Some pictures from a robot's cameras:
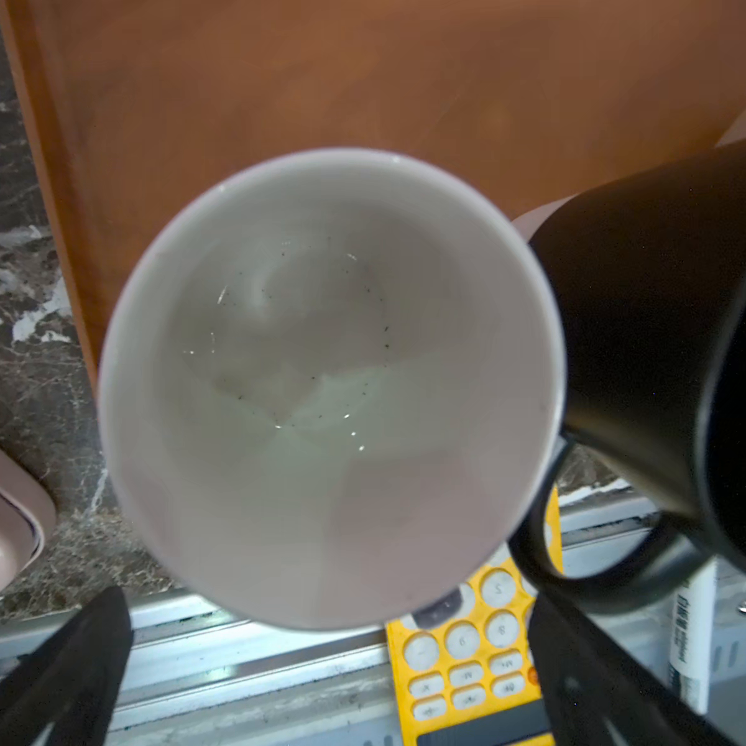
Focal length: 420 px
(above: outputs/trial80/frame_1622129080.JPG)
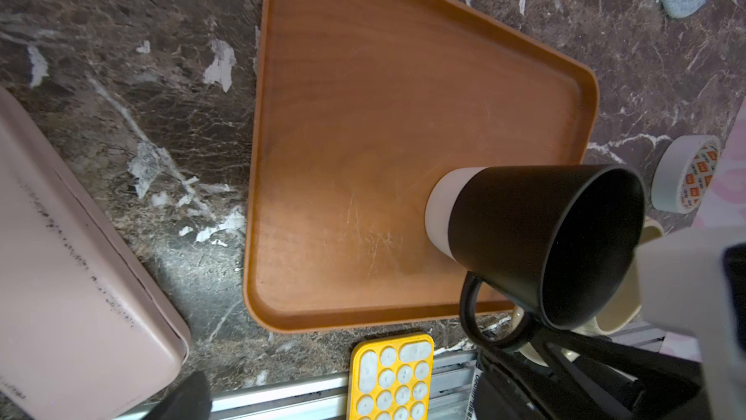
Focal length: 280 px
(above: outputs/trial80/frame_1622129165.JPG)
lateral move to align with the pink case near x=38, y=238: left by 13 centimeters
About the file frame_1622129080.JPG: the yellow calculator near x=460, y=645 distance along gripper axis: 6 centimeters
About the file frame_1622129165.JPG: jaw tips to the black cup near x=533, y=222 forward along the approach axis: 7 centimeters
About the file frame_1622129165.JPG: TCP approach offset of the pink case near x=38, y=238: 5 centimeters
